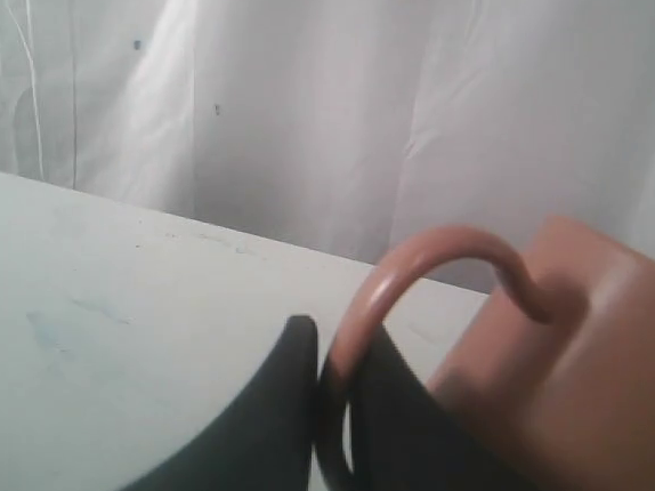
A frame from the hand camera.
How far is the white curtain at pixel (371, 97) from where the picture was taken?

It's about 22.8 in away.

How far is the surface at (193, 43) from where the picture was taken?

It's about 23.8 in away.

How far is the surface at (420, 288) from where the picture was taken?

It's about 21.3 in away.

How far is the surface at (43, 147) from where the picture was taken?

It's about 28.8 in away.

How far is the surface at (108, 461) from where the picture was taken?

It's about 12.8 in away.

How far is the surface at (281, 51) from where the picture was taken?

It's about 22.8 in away.

